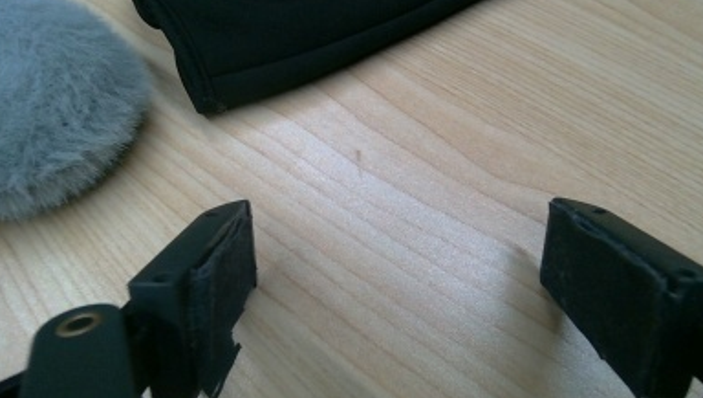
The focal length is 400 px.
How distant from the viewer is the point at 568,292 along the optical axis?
81 mm

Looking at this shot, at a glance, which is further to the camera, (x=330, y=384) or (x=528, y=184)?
(x=528, y=184)

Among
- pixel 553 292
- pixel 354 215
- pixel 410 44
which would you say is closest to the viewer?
pixel 553 292

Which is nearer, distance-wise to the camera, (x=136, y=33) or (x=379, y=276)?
(x=379, y=276)

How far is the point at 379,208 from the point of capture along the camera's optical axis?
11.4 centimetres

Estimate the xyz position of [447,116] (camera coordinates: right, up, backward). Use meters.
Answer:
(0.032, 0.027, -0.129)

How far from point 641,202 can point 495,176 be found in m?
0.042

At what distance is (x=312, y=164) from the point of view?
0.122 m

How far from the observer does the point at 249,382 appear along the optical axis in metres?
0.094

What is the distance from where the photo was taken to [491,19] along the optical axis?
0.152m

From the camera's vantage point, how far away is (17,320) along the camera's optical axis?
102 millimetres

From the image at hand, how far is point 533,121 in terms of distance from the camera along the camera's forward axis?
5.01 inches

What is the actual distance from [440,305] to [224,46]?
100 millimetres

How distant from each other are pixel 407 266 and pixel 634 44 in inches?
4.87

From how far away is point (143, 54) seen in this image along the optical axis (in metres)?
0.147

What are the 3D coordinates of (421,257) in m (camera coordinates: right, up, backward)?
(0.019, -0.016, -0.107)

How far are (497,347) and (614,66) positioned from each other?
11.0cm

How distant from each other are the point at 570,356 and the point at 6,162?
0.476 ft

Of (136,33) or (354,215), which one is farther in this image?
(136,33)

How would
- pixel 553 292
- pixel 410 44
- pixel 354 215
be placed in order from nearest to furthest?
pixel 553 292, pixel 354 215, pixel 410 44

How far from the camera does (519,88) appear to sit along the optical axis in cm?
13.4

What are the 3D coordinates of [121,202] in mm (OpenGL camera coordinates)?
(-67, -1, -117)

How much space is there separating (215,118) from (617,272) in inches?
4.64
